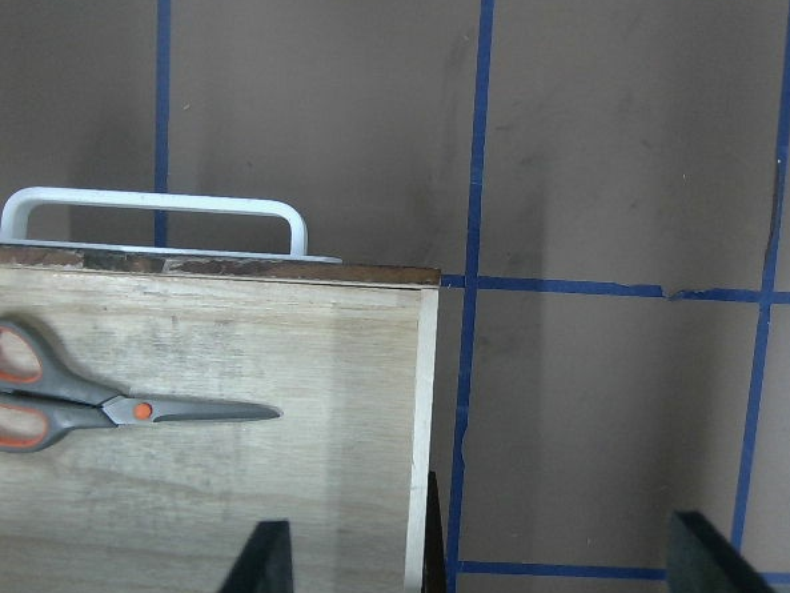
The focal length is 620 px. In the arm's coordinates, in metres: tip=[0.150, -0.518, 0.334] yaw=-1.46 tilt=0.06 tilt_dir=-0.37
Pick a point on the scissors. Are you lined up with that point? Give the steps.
Scissors: pixel (48, 401)
Going straight down, the gripper lands at: (436, 354)
Gap right in the image ≈ -0.237 m
Gap up in the image ≈ -0.007 m
Image right, in the arm's axes = (cos(yaw), sin(yaw)) = (cos(-1.46), sin(-1.46)) = (0.111, -0.994)
Image up, in the arm's axes = (-sin(yaw), cos(yaw)) = (0.994, 0.111)
Move = gap right × image right + gap up × image up = -0.237 × (0.111, -0.994) + (-0.007) × (0.994, 0.111) = (-0.033, 0.235) m
New position = tip + move = (0.150, -0.518) + (-0.033, 0.235) = (0.117, -0.283) m
Length of the move = √((-0.033)² + 0.235²) = 0.237 m
Lined up (within 0.02 m)? 0.237 ≥ 0.02, so no
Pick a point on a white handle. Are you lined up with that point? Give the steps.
White handle: pixel (28, 199)
Going straight down, the gripper lands at: (436, 354)
Gap right in the image ≈ -0.231 m
Gap up in the image ≈ 0.112 m
Image right, in the arm's axes = (cos(yaw), sin(yaw)) = (cos(-1.46), sin(-1.46)) = (0.111, -0.994)
Image up, in the arm's axes = (-sin(yaw), cos(yaw)) = (0.994, 0.111)
Move = gap right × image right + gap up × image up = -0.231 × (0.111, -0.994) + 0.112 × (0.994, 0.111) = (0.086, 0.242) m
New position = tip + move = (0.150, -0.518) + (0.086, 0.242) = (0.236, -0.276) m
Length of the move = √(0.086² + 0.242²) = 0.257 m
Lined up (within 0.02 m)? 0.257 ≥ 0.02, so no
